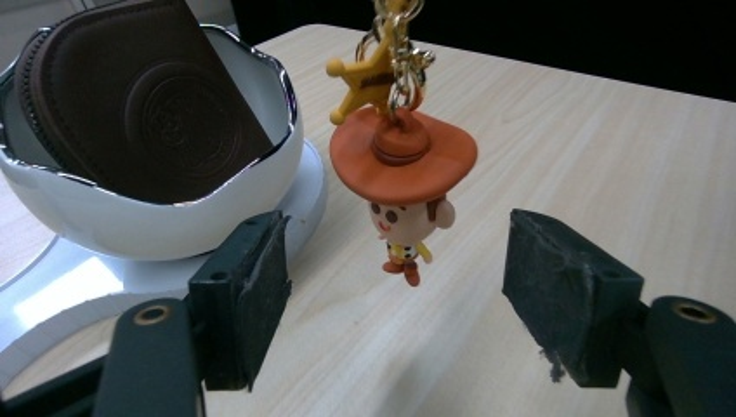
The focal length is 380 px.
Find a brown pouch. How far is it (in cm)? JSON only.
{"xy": [146, 125], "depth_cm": 15.4}
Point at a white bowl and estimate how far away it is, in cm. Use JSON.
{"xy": [120, 226], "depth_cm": 14.8}
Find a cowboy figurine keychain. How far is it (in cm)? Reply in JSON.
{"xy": [401, 155], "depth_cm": 11.4}
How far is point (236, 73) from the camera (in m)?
0.215
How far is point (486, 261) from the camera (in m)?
0.209
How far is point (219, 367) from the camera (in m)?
0.070
